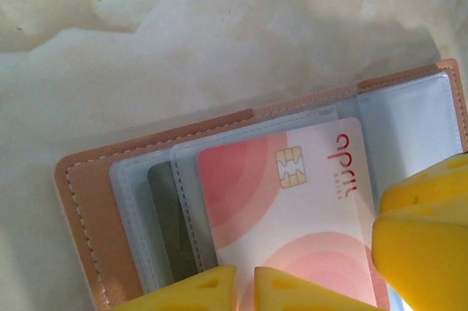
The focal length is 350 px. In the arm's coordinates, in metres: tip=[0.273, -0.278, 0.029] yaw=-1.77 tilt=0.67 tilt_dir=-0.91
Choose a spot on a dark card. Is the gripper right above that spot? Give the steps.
Dark card: pixel (168, 216)
Where the gripper would land: (241, 280)
Gap right in the image ≈ -0.021 m
Gap up in the image ≈ 0.018 m
Image right, in the arm's axes = (cos(yaw), sin(yaw)) = (cos(-1.77), sin(-1.77)) = (-0.198, -0.980)
Image up, in the arm's axes = (-sin(yaw), cos(yaw)) = (0.980, -0.198)
Move = gap right × image right + gap up × image up = -0.021 × (-0.198, -0.980) + 0.018 × (0.980, -0.198) = (0.022, 0.017) m
New position = tip + move = (0.273, -0.278) + (0.022, 0.017) = (0.295, -0.261) m
Length of the move = √(0.022² + 0.017²) = 0.028 m
Lined up (within 0.02 m)? 0.028 ≥ 0.02, so no
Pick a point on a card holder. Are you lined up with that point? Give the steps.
Card holder: pixel (82, 207)
Where the gripper would land: (241, 280)
Gap right in the image ≈ -0.041 m
Gap up in the image ≈ 0.021 m
Image right, in the arm's axes = (cos(yaw), sin(yaw)) = (cos(-1.77), sin(-1.77)) = (-0.198, -0.980)
Image up, in the arm's axes = (-sin(yaw), cos(yaw)) = (0.980, -0.198)
Move = gap right × image right + gap up × image up = -0.041 × (-0.198, -0.980) + 0.021 × (0.980, -0.198) = (0.029, 0.036) m
New position = tip + move = (0.273, -0.278) + (0.029, 0.036) = (0.302, -0.242) m
Length of the move = √(0.029² + 0.036²) = 0.046 m
Lined up (within 0.02 m)? 0.046 ≥ 0.02, so no
